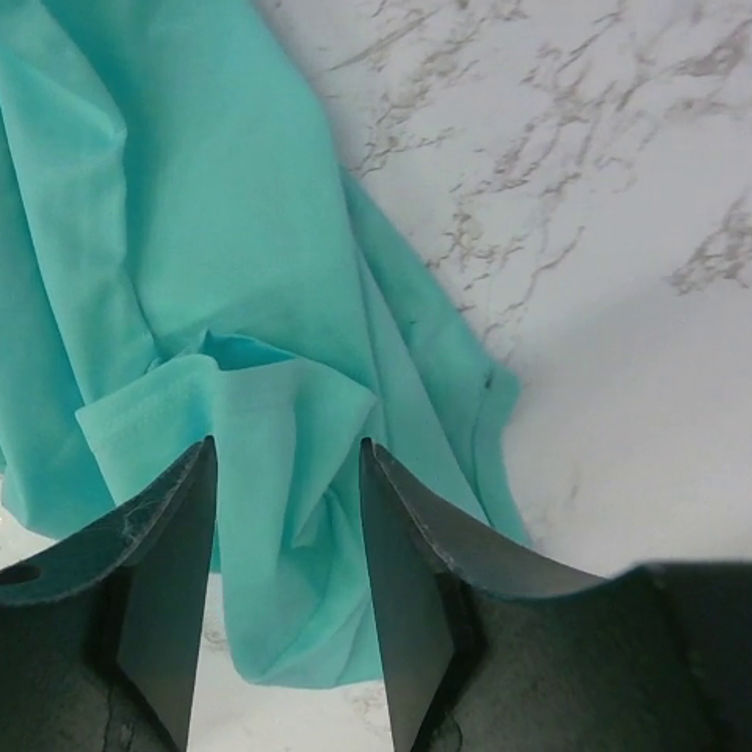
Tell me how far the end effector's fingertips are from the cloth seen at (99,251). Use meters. Something like 0.133 m.
